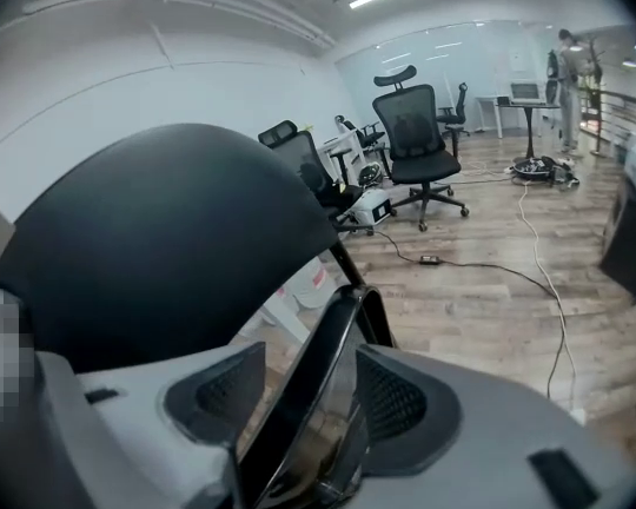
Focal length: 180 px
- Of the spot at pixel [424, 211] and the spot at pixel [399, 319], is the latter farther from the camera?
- Nope.
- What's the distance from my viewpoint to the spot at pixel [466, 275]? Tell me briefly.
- The spot at pixel [466, 275] lies at roughly 0.88 m from the camera.
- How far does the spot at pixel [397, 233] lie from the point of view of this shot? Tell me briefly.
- From the viewpoint of this photo, the spot at pixel [397, 233] is 1.43 m away.
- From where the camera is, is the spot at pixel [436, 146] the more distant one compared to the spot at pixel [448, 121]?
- Nope.
